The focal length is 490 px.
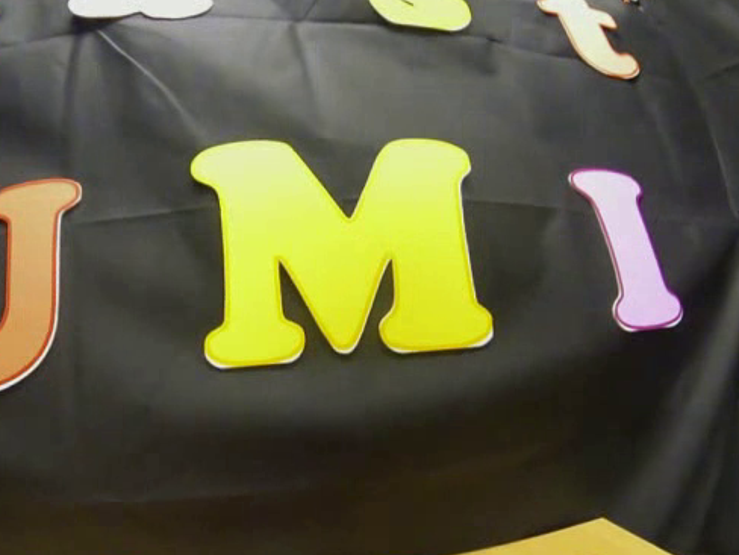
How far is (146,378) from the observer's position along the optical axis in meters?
0.49

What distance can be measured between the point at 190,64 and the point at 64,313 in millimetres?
430

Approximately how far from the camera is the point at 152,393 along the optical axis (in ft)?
1.60

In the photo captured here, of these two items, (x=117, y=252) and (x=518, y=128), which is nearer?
(x=117, y=252)

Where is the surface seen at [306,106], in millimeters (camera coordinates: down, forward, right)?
(-268, 627, -72)

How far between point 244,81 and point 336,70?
0.13 meters

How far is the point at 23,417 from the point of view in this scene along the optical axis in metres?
0.44

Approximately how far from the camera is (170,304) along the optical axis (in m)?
0.52

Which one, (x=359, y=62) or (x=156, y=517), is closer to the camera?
(x=156, y=517)

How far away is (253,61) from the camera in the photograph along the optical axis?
62.9 centimetres

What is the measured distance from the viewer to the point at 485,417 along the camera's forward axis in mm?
585

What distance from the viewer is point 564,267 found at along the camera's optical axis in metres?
0.66

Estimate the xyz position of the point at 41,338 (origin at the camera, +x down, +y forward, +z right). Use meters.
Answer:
(0.066, 0.473, -0.383)

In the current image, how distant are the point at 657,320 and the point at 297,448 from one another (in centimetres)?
61.7

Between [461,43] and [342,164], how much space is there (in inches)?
14.57

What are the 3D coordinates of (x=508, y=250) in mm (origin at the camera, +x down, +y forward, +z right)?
(-47, 642, 188)

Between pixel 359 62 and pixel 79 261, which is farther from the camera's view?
pixel 359 62

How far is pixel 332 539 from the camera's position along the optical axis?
0.54 meters

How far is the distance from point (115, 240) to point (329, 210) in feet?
0.86

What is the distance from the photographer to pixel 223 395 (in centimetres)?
50.8

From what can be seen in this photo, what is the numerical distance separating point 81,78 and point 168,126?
0.609ft
